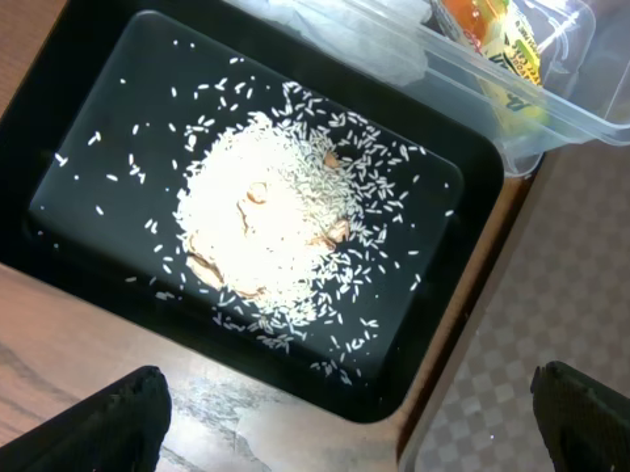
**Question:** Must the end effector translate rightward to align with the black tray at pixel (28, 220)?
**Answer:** no

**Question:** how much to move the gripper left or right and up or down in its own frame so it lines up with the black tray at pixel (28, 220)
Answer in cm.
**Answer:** Aligning the claw with the black tray at pixel (28, 220) in the gripper's frame takes 20.1 centimeters to the left and 3.6 centimeters down.

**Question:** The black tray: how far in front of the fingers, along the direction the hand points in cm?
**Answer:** Depth-wise, along the approach, the black tray lies in front of the fingers by 17.1 centimeters.

